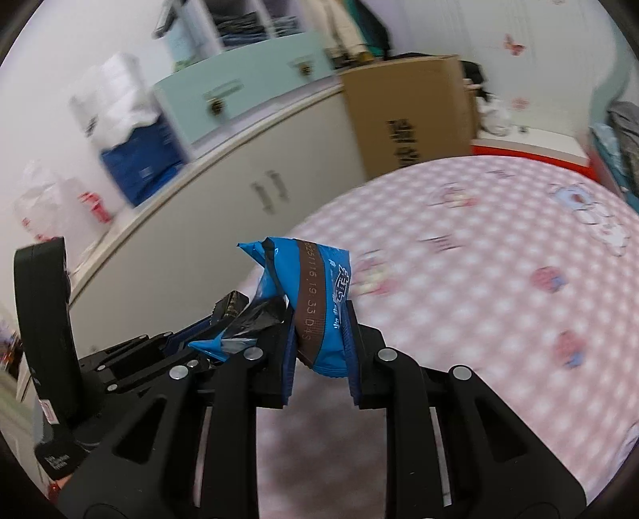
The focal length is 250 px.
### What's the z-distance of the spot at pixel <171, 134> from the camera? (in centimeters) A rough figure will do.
61 centimeters or so.

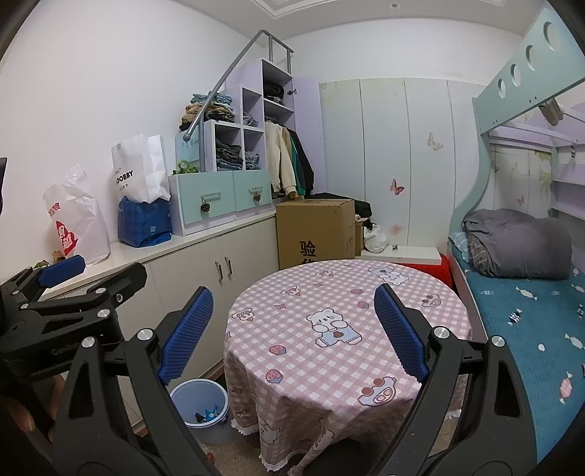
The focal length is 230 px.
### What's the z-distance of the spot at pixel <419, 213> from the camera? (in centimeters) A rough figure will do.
167 centimeters or so.

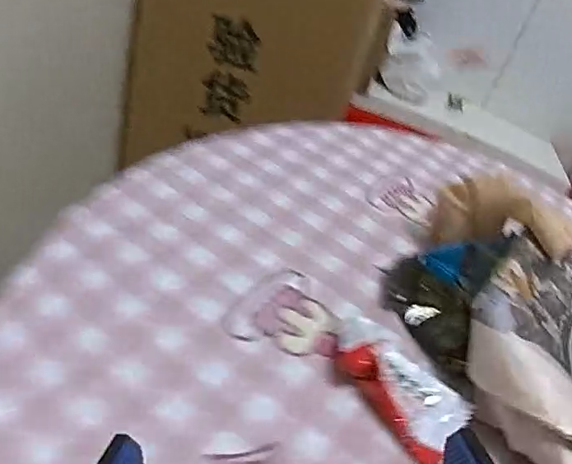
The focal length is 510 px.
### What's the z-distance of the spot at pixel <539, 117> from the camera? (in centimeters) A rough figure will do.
150 centimeters or so.

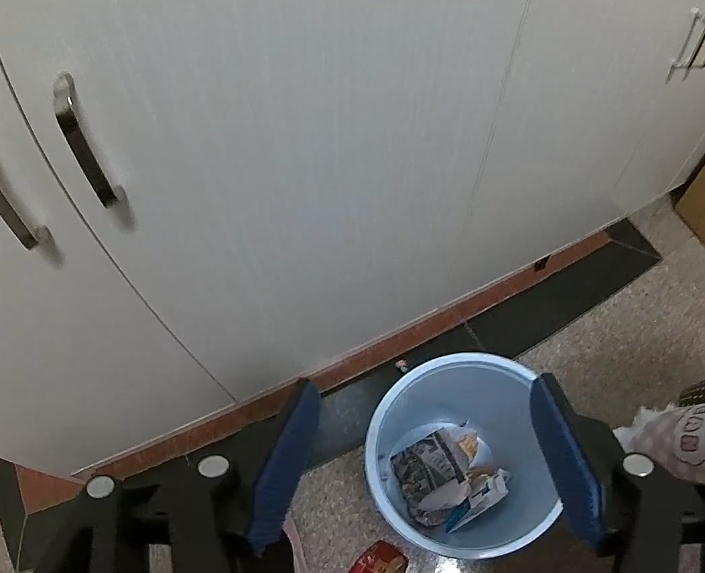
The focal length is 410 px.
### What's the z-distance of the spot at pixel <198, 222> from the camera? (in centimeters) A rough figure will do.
32 centimeters or so.

